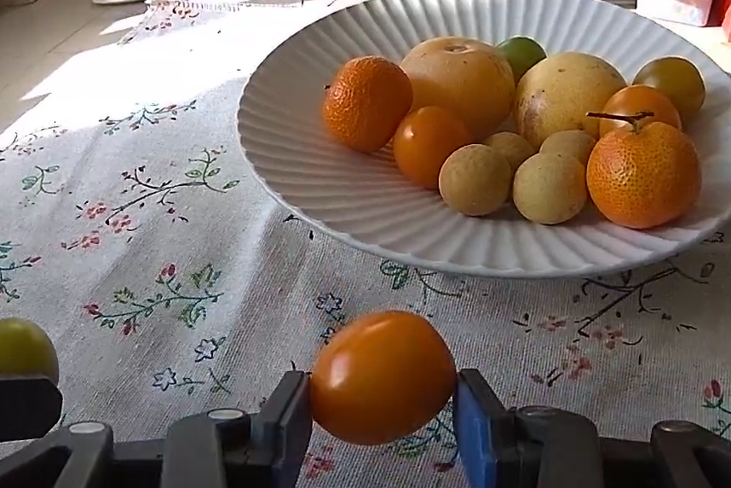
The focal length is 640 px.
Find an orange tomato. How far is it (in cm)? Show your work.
Position in the image: (383, 374)
Edge pixels: (329, 431), (433, 327)
Size in the image = √((433 - 329)² + (431 - 327)²) = 147 px
True size ≈ 3.0 cm
Distance from the camera = focal length × true size / size in the image = 640 × 3.0 / 147 = 13.1 cm
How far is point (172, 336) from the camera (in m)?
0.213
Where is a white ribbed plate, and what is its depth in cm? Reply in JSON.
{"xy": [345, 193], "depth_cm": 22.2}
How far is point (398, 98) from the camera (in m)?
0.233
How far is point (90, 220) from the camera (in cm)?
25.8
